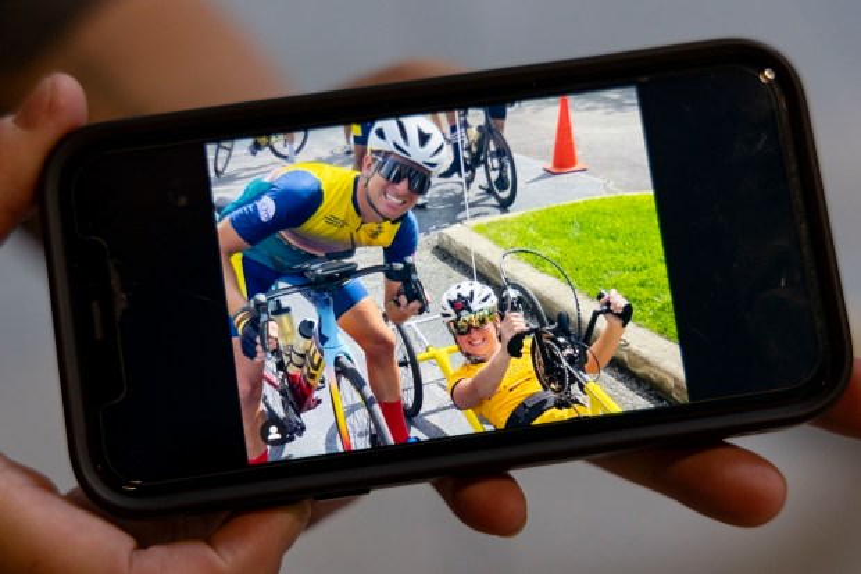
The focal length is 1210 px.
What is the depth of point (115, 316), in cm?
23.5
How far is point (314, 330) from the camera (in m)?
0.24
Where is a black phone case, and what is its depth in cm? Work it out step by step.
Position in the image: (425, 456)
Opposite edges: (59, 334), (831, 256)
Apparent size = sqrt((831 - 59)^2 + (334 - 256)^2) = 776 px
Real size: about 15.2 cm
Depth = focal length * real size / apparent size = 1210 * 15.2 / 776 = 23.7 cm
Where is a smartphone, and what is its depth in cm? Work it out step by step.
Position in the image: (503, 163)
Opposite edges: (59, 330), (825, 224)
Apparent size = sqrt((825 - 59)^2 + (330 - 224)^2) = 773 px
Real size: about 15.3 cm
Depth = focal length * real size / apparent size = 1210 * 15.3 / 773 = 23.9 cm
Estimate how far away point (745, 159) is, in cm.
23.9
